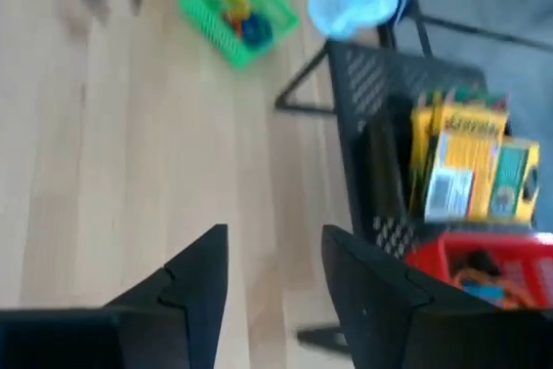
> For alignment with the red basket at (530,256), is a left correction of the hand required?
no
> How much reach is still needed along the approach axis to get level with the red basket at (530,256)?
About 16.4 centimetres, forward only.
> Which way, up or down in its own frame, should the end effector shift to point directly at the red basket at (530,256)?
It's down in the gripper's frame.
